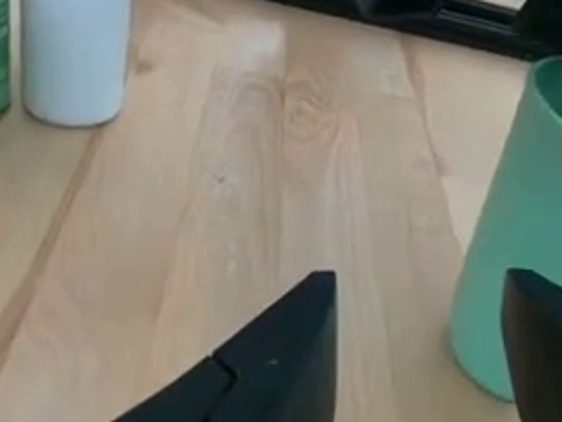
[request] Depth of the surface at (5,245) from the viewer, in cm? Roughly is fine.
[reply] 28 centimetres
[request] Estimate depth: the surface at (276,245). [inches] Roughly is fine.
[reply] 13 inches
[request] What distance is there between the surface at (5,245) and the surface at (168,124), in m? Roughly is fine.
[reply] 0.12 metres
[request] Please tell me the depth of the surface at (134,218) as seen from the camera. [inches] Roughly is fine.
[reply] 12 inches
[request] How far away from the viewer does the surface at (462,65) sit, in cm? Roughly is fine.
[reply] 53 centimetres
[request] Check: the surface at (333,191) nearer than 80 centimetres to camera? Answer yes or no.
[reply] yes
